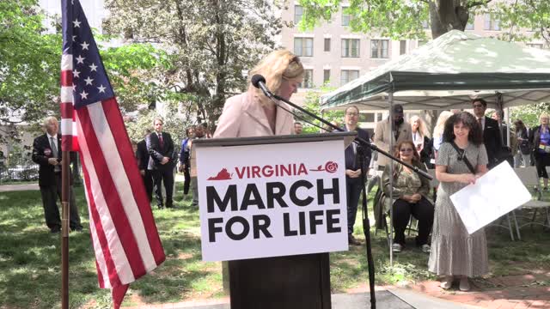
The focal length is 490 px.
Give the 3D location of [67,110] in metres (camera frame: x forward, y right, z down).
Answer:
(2.65, -1.12, -0.24)

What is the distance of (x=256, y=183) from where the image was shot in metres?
2.18

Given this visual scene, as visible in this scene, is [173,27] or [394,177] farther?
[173,27]

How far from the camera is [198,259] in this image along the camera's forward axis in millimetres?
6406

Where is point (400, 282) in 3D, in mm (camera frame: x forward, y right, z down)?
(5293, 1356, 1384)

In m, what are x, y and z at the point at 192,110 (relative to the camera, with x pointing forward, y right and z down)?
(30.22, -5.10, -2.72)

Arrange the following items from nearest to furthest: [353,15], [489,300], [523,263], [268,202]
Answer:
[268,202]
[489,300]
[523,263]
[353,15]

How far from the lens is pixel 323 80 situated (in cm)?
4869

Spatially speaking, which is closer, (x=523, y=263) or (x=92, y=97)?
(x=92, y=97)

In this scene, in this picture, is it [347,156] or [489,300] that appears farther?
[347,156]

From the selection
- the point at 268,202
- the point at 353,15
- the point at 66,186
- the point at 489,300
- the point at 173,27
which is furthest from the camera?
the point at 173,27

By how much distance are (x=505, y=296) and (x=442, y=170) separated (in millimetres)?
1353

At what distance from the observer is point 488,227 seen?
7680 millimetres

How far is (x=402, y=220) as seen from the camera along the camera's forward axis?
6590 millimetres

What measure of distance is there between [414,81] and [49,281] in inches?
185

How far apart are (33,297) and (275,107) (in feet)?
12.3

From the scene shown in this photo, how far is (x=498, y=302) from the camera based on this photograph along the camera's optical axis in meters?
4.59

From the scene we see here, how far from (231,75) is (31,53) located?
18391 millimetres

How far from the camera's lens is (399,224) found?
262 inches

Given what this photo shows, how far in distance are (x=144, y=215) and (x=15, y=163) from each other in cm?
2550

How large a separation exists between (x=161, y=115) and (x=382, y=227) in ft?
83.8

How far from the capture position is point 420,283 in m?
5.30

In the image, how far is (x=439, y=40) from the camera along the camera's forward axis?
23.7ft
